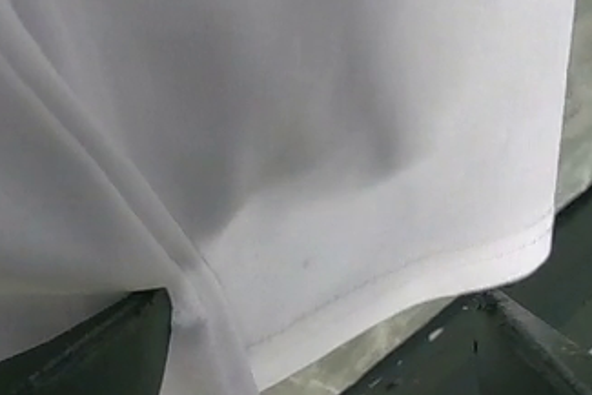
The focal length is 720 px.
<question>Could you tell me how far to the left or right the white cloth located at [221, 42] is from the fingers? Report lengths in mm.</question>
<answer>16 millimetres left</answer>
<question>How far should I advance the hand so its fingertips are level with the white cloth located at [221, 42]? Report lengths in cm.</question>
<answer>roughly 2.3 centimetres</answer>
